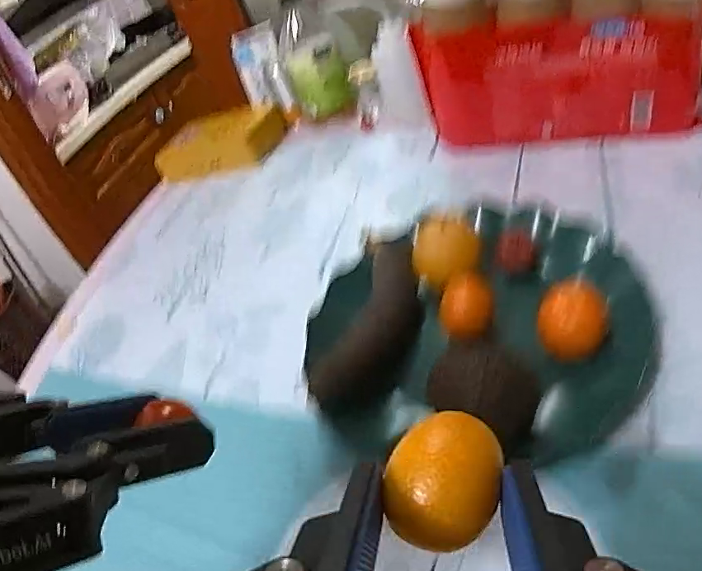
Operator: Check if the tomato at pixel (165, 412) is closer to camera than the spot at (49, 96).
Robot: yes
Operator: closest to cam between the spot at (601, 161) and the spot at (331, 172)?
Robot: the spot at (601, 161)
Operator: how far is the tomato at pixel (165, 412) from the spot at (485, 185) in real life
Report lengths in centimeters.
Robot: ~38.5 centimetres
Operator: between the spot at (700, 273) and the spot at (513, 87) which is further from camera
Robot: the spot at (513, 87)
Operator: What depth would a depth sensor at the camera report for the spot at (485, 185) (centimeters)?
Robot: ~47.1 centimetres
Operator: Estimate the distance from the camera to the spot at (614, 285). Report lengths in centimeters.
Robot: ~31.3 centimetres
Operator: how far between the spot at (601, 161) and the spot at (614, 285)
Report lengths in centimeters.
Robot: ~19.3 centimetres
